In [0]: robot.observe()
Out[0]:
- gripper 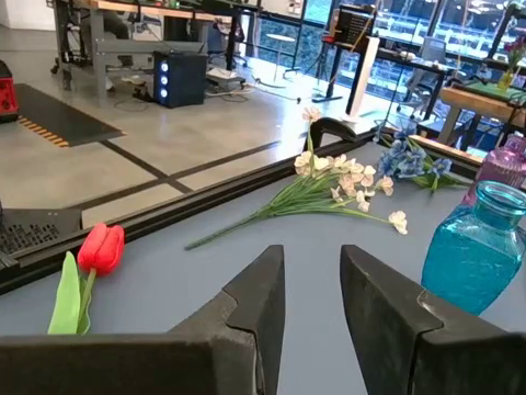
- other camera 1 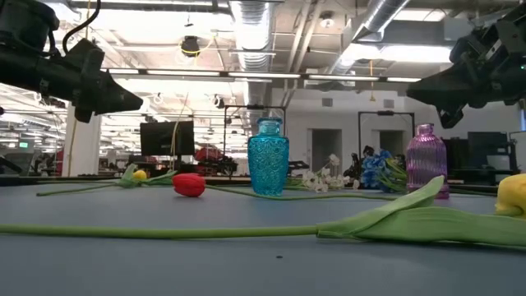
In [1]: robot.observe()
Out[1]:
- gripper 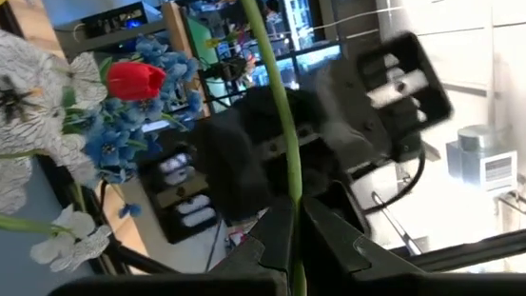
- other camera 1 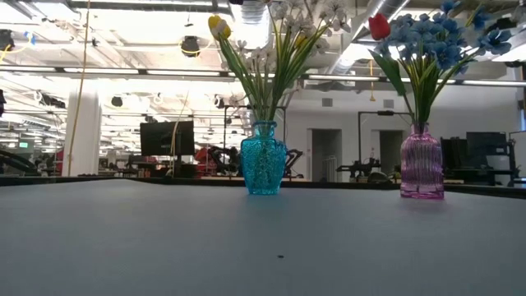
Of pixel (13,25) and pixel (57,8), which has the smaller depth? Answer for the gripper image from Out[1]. Pixel (13,25)
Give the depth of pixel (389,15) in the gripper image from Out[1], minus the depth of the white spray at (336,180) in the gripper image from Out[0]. 147.2 inches
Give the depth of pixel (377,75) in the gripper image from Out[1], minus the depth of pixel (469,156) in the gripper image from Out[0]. -23.1 inches
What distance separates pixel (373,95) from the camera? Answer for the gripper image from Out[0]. 173.8 inches
